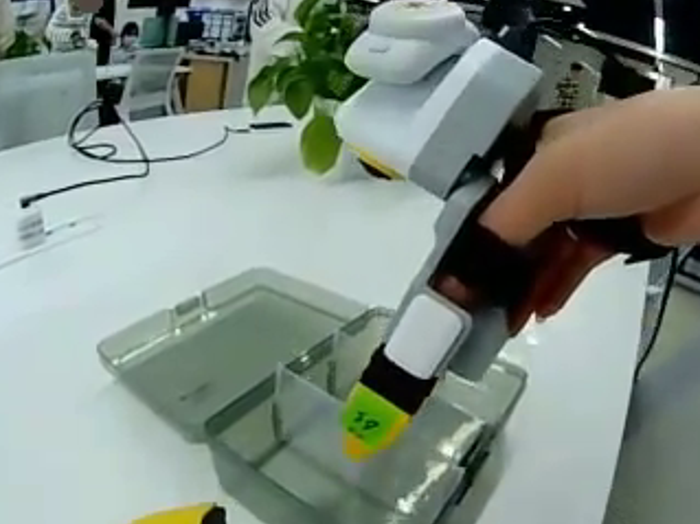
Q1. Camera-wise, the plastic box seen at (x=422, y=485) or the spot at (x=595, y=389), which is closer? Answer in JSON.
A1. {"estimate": "plastic box seen at (x=422, y=485)"}

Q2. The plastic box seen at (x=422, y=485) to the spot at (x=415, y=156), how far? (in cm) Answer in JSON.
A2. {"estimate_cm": 18.0}

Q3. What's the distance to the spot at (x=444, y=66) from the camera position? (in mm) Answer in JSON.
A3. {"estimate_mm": 165}

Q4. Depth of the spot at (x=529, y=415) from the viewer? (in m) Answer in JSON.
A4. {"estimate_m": 0.298}

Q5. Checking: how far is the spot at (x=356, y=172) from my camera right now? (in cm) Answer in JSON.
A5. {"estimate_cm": 77.3}

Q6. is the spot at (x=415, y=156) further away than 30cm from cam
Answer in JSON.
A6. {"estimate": false}

